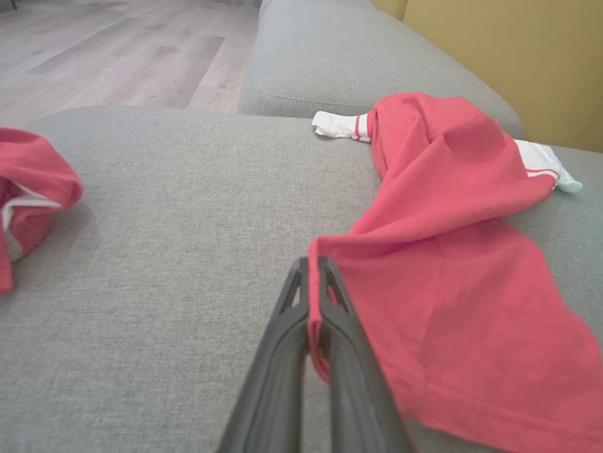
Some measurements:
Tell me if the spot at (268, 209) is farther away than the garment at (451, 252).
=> yes
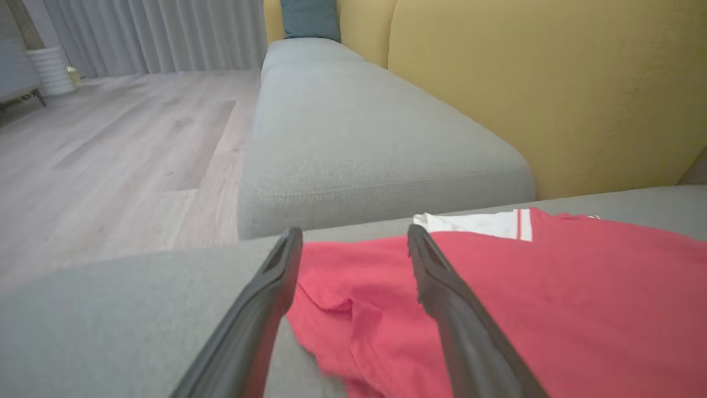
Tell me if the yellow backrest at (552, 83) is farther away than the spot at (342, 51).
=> no
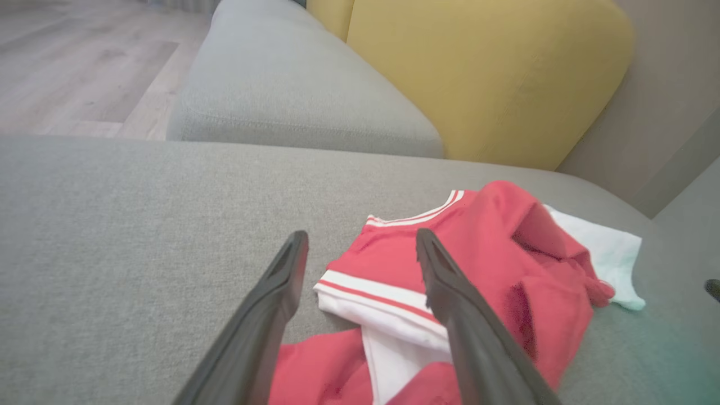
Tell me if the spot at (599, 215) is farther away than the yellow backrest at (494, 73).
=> no
